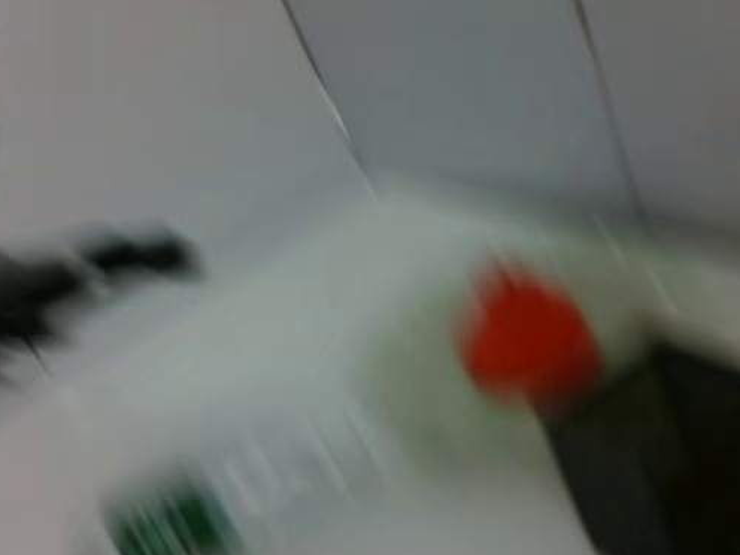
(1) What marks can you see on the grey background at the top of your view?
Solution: Thin dark lines run down it, splitting it into sections.
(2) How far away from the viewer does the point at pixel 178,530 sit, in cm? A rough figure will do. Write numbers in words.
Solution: fifty-five centimetres
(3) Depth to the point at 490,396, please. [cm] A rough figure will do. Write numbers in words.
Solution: fifty-six centimetres
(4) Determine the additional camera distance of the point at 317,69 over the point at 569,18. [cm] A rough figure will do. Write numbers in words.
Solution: thirty-four centimetres
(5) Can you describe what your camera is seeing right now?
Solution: It's a very blurry view of a pale surface by grey panels, with a rounded red object, a black boxy shape on the right, a dark shape on the left and something green at the bottom.
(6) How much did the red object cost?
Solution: I can't tell from the picture.
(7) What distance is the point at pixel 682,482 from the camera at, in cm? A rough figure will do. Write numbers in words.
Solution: thirty-seven centimetres
